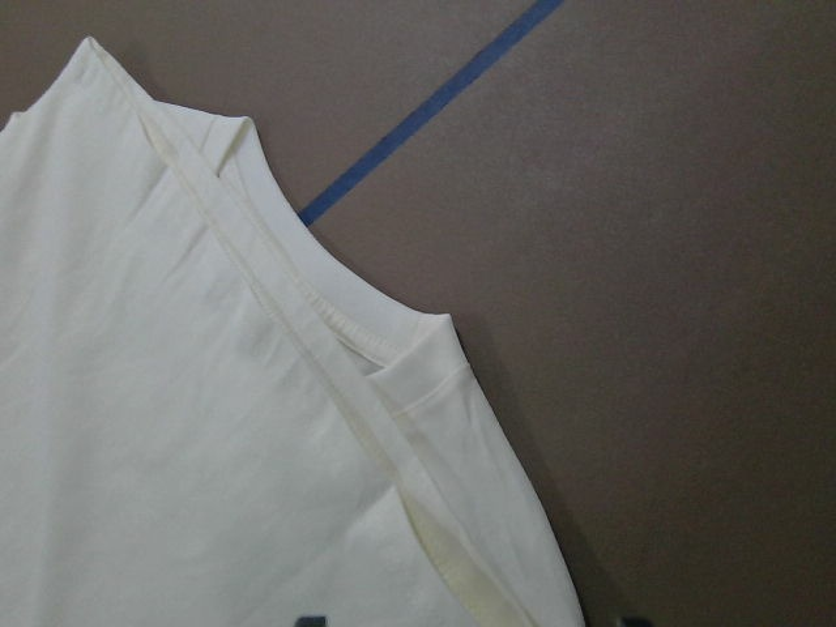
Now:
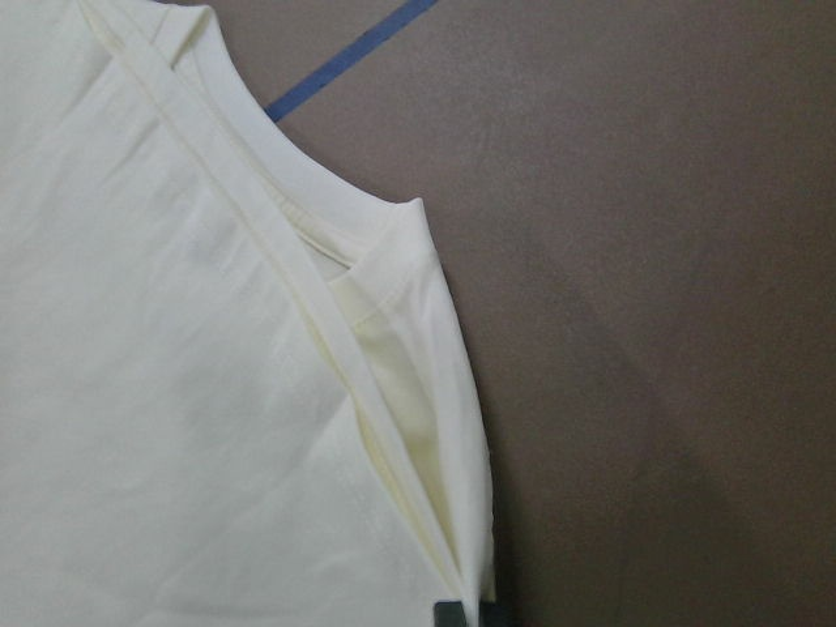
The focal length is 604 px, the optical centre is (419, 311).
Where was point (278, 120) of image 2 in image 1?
[310, 224]
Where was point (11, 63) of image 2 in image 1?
[82, 173]
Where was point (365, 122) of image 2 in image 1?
[385, 221]
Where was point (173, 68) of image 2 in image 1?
[218, 175]
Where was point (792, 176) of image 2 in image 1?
[780, 267]
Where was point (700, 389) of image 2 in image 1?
[697, 476]
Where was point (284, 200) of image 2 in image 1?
[317, 296]
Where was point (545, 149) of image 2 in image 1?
[547, 244]
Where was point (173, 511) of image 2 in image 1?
[230, 583]
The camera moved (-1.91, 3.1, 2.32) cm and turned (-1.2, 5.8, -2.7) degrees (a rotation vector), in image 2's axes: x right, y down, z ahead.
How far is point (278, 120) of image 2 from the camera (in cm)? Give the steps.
Same point in image 1: (310, 224)
Lens distortion: small
Without the rotation = (310, 224) rotated by (1.2, -5.8, 2.7) degrees = (250, 202)
Parallax in y = 202 - 120 = 82 px
Pixels from centre = 202 - 311 = -109 px
Depth = (focal length × move down - pixels from centre × move ahead) / parallax = (604 × 3.1 - (-109) × 2.32) / 82 = (1872.4 - (-252.88)) / 82 = 2125.28 / 82 = 25.9 cm
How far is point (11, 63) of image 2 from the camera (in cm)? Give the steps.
Same point in image 1: (82, 173)
Lens distortion: small
Without the rotation = (82, 173) rotated by (1.2, -5.8, 2.7) degrees = (2, 132)
Parallax in y = 132 - 63 = 69 px
Pixels from centre = 132 - 311 = -179 px
Depth = (focal length × move down - pixels from centre × move ahead) / parallax = (604 × 3.1 - (-179) × 2.32) / 69 = (1872.4 - (-415.28)) / 69 = 2287.68 / 69 = 33.2 cm
